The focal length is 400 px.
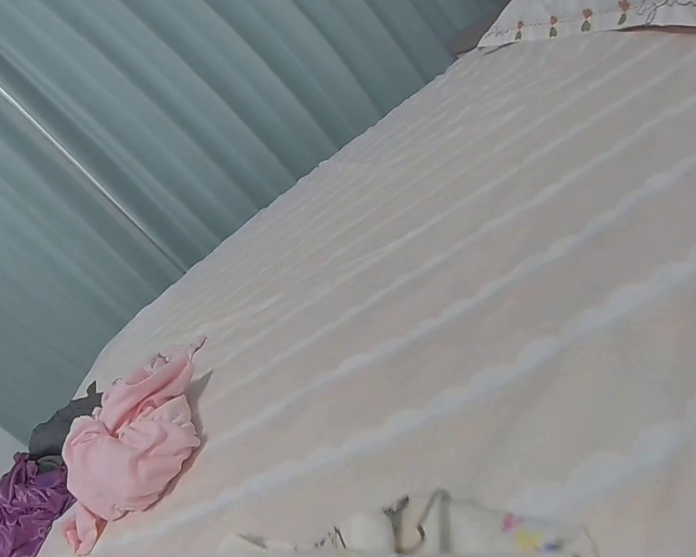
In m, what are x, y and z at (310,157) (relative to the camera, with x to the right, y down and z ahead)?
(-0.124, -0.436, 1.489)

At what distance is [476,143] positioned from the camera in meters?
0.536

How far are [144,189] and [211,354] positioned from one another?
3.832ft

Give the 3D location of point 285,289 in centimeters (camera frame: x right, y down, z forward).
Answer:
(-8.2, 1.3, 54.2)

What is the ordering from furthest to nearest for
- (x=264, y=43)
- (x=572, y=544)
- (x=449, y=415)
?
(x=264, y=43) > (x=449, y=415) > (x=572, y=544)

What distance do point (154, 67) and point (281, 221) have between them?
877 millimetres

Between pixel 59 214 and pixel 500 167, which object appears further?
pixel 59 214

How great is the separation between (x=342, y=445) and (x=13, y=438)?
8.554 ft

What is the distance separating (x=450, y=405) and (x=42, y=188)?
68.28 inches

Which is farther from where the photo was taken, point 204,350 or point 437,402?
point 204,350

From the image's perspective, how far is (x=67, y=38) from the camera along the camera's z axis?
1172mm

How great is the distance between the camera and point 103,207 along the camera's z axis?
4.655 feet

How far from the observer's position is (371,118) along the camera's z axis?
58.04 inches

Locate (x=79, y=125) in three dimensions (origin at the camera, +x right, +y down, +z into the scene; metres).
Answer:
(-0.944, -0.631, 1.298)

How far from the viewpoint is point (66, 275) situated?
1.489 metres

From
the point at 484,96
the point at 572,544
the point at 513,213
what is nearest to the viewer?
the point at 572,544

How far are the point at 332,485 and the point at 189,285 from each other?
0.978m

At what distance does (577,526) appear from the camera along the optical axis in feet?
0.433

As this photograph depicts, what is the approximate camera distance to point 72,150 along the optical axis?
132.4cm

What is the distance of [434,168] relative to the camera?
553mm

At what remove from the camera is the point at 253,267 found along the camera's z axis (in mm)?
758

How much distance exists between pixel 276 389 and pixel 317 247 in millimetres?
290

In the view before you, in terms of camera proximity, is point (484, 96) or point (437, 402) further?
point (484, 96)
